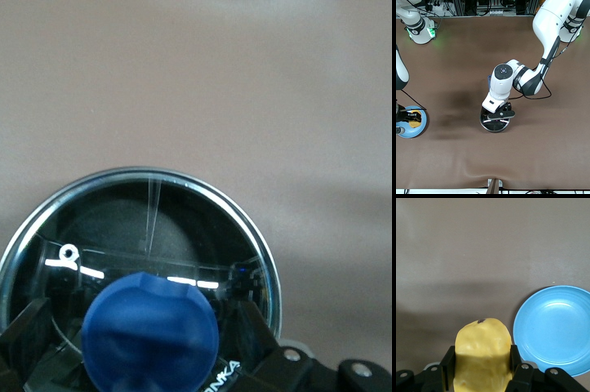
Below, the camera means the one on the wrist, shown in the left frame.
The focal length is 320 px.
[request] How far apart are the jaw tips and the blue knob at [149, 335]? Report lengths in centimetres. Number only.
[reply] 2.8
